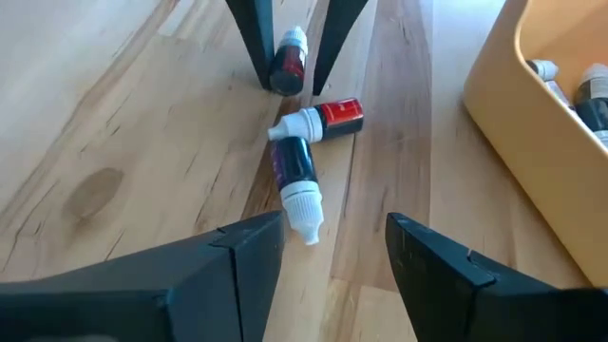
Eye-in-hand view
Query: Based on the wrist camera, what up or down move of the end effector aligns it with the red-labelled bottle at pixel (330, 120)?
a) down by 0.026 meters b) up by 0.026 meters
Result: b) up by 0.026 meters
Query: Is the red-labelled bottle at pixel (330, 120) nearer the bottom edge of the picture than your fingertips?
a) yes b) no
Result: b) no
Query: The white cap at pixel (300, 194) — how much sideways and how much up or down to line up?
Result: left by 0.014 meters, up by 0.001 meters
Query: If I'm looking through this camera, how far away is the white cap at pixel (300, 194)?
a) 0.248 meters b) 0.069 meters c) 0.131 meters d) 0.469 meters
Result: c) 0.131 meters
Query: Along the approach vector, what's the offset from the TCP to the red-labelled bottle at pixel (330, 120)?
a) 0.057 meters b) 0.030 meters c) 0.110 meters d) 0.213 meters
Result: a) 0.057 meters
